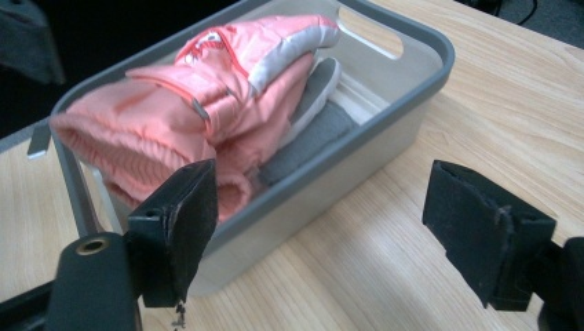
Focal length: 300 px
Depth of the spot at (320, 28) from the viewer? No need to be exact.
Around 9 inches.
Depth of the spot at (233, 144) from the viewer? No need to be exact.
Around 8 inches.
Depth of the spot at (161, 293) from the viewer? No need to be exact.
Around 3 inches.
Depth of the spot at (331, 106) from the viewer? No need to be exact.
Around 11 inches.
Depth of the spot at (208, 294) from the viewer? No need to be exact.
Around 9 inches.
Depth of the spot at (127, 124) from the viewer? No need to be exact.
Around 5 inches.
